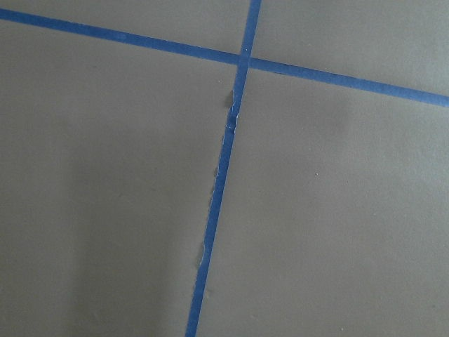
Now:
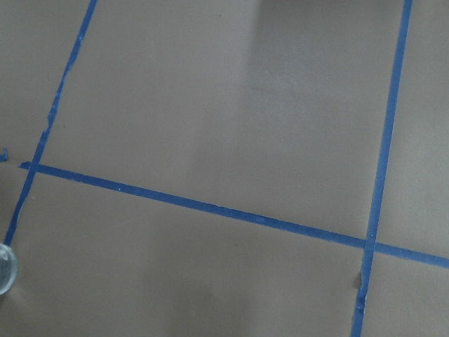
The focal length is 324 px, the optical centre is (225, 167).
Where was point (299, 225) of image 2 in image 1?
[166, 41]
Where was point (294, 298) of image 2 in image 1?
[160, 121]
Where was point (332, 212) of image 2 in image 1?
[203, 25]
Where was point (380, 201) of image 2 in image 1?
[257, 11]
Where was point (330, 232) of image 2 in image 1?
[200, 47]
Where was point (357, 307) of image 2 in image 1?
[228, 127]
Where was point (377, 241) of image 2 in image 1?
[252, 56]
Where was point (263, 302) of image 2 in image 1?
[126, 127]
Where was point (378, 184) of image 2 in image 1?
out of view
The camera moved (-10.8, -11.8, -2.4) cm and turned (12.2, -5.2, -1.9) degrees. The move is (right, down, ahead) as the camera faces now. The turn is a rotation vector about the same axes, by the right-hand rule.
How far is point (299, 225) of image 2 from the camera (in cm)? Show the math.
Match in image 1: (166, 41)
Lens distortion: small
Without the rotation = (166, 41) rotated by (-12.2, 5.2, 1.9) degrees = (201, 115)
Disparity in y = 115 - 225 = -110 px
Pixels from centre = 115 - 167 = -52 px
Depth = (focal length * move down - pixels from centre * move ahead) / disparity = (324 * (-11.8) - (-52) * (-2.4)) / (-110) = (-3823.2 - 124.8) / (-110) = -3948 / (-110) = 35.9 cm
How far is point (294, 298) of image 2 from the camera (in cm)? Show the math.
Match in image 1: (160, 121)
Lens distortion: small
Without the rotation = (160, 121) rotated by (-12.2, 5.2, 1.9) degrees = (191, 189)
Disparity in y = 189 - 298 = -109 px
Pixels from centre = 189 - 167 = 22 px
Depth = (focal length * move down - pixels from centre * move ahead) / disparity = (324 * (-11.8) - 22 * (-2.4)) / (-109) = (-3823.2 - (-52.8)) / (-109) = -3770.4 / (-109) = 34.6 cm
